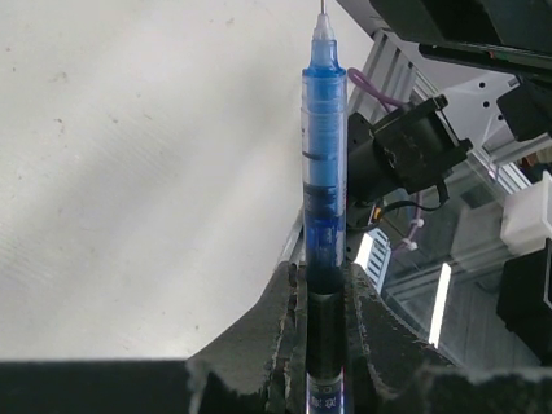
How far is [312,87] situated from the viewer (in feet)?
0.34

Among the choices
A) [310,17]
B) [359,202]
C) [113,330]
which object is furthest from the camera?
[310,17]

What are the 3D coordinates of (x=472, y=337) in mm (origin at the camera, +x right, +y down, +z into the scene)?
(258, 171, 643)

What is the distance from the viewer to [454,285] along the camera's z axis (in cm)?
67.4

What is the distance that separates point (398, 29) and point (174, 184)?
322 mm

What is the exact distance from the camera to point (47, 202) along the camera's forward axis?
37.2cm

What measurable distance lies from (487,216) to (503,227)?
0.139 ft

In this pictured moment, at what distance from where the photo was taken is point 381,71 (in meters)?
0.72

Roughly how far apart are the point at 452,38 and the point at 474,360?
0.59 metres

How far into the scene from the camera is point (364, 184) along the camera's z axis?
537 mm

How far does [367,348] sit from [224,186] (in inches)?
15.50

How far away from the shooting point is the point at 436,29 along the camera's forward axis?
0.13 metres

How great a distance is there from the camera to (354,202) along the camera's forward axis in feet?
1.83

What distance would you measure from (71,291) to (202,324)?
0.10 m

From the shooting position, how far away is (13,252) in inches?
13.66

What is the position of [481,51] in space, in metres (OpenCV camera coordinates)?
(0.056, -0.043, 0.135)

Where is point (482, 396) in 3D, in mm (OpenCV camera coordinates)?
(13, 12, 31)

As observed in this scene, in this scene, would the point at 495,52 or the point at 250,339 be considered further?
the point at 495,52

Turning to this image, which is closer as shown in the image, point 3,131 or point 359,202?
point 3,131

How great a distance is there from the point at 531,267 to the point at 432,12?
637 millimetres

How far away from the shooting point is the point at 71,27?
1.435ft

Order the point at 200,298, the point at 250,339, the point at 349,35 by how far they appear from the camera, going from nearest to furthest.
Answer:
the point at 250,339 < the point at 200,298 < the point at 349,35
